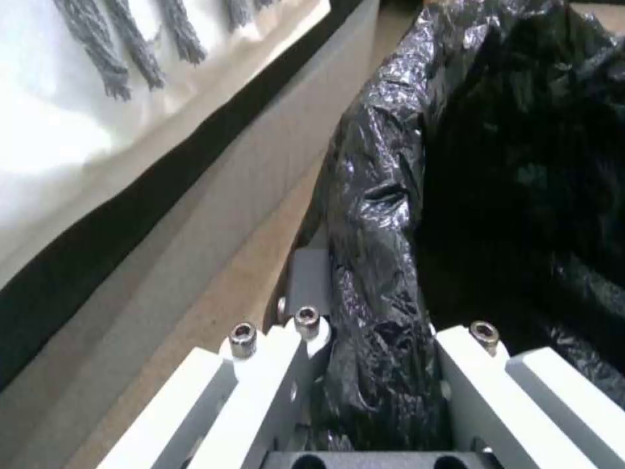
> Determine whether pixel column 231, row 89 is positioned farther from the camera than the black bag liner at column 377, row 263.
yes
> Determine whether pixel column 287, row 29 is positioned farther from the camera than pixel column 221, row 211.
no
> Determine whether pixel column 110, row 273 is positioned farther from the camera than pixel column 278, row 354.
yes
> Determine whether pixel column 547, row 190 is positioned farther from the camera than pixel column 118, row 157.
no
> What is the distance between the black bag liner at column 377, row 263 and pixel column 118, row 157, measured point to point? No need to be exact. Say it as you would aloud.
twenty-four centimetres
